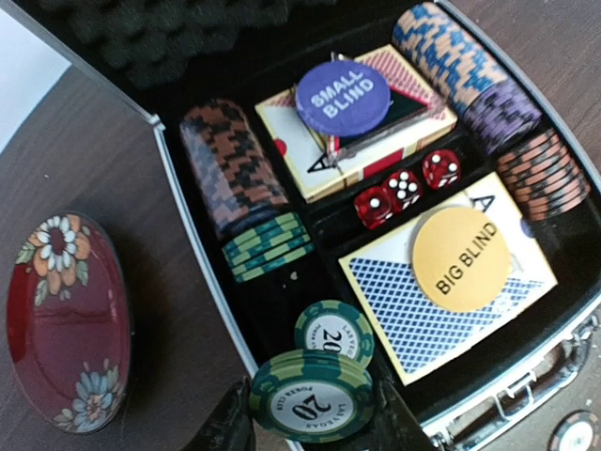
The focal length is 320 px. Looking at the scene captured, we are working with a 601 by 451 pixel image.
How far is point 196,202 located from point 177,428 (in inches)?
5.35

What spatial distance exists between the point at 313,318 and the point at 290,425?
60mm

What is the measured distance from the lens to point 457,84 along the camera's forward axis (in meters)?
0.14

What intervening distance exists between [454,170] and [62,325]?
27.4 cm

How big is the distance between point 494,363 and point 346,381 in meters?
0.08

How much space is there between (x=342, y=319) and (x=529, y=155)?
4.64 inches

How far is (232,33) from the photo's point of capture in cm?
14.9

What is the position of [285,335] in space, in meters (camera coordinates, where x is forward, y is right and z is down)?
(0.145, -0.011, 0.048)

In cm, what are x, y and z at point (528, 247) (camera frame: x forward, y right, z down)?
(12.6, 10.4, 0.6)

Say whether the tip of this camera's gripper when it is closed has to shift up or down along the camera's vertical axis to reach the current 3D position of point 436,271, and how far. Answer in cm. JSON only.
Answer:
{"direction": "up", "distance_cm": 3.8}

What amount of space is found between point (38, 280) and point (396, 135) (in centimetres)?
27.6

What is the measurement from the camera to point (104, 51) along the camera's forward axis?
111mm

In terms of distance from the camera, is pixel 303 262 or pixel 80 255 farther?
pixel 80 255

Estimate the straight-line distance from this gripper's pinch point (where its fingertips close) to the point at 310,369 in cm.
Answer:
2.1

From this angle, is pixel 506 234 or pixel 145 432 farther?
pixel 145 432

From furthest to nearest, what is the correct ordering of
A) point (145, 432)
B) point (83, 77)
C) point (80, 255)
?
point (83, 77) > point (80, 255) > point (145, 432)

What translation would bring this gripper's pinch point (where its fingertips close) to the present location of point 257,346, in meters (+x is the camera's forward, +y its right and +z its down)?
(0.041, -0.024, -0.003)

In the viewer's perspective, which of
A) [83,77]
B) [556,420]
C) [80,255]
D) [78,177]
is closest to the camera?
[556,420]

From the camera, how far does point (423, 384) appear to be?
4.83 inches

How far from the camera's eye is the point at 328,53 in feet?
0.52

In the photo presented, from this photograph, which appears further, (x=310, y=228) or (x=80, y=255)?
(x=80, y=255)

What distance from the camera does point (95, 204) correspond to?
20.2cm

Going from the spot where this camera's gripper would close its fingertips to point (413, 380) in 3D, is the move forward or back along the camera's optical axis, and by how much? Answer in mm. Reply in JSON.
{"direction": "forward", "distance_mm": 30}

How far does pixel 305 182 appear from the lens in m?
0.15

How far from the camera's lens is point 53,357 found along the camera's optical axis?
0.17m

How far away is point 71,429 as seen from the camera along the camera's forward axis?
0.15 meters

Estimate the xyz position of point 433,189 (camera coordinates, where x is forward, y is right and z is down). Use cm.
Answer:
(15.3, 6.4, -2.4)
